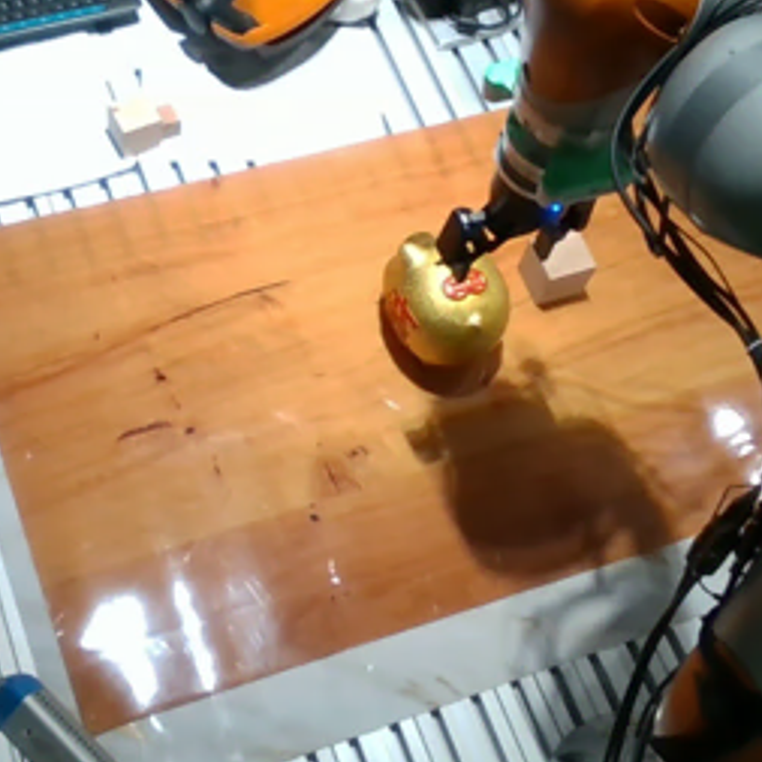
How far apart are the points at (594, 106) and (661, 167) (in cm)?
16.7
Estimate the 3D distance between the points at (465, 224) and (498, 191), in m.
0.04
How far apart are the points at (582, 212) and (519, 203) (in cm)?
10.8
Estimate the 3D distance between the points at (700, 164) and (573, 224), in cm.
45.0
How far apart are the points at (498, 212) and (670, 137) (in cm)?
35.5
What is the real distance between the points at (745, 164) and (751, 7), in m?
0.21
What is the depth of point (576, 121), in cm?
107.3
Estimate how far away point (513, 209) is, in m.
1.21
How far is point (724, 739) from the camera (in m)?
0.94
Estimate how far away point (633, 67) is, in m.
1.00
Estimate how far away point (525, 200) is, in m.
1.20
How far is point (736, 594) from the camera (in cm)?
94.0
